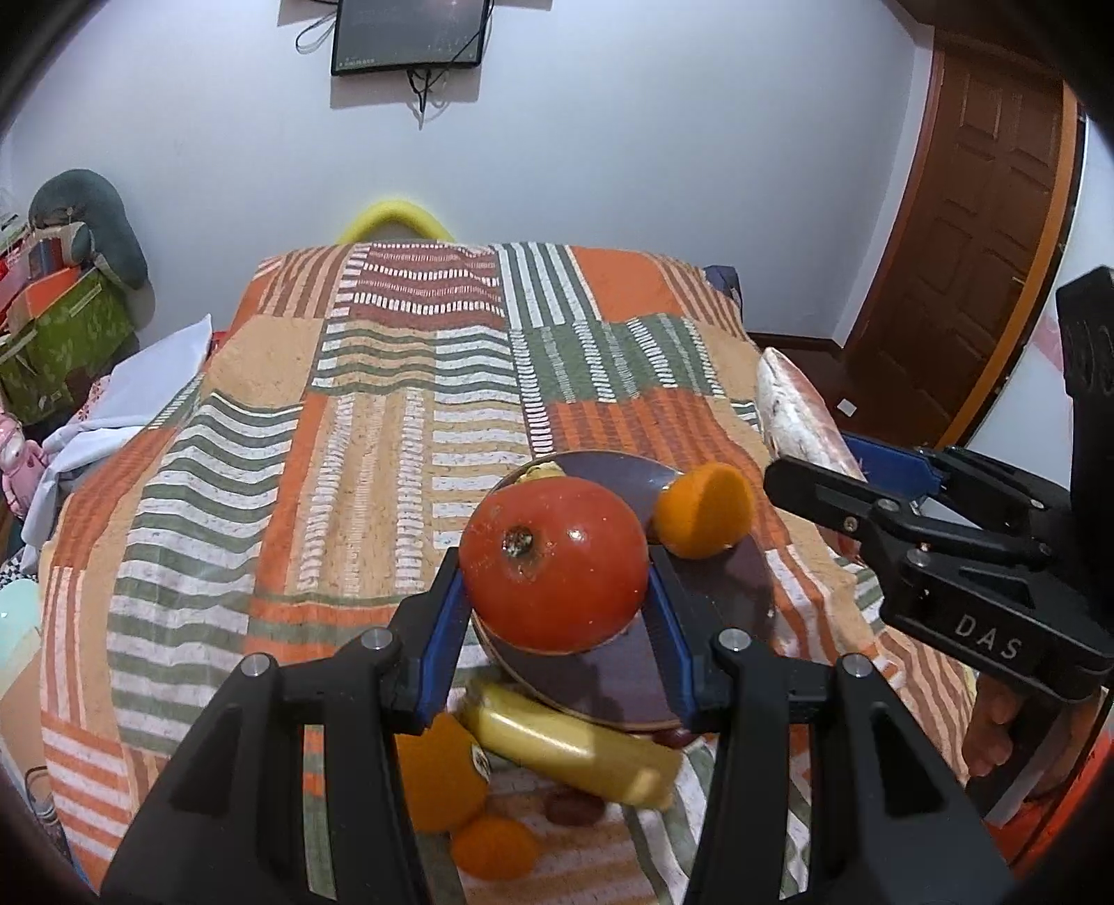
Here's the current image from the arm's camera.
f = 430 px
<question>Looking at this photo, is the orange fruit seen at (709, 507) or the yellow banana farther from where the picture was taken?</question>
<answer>The orange fruit.</answer>
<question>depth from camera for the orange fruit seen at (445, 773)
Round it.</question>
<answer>5 in.</answer>
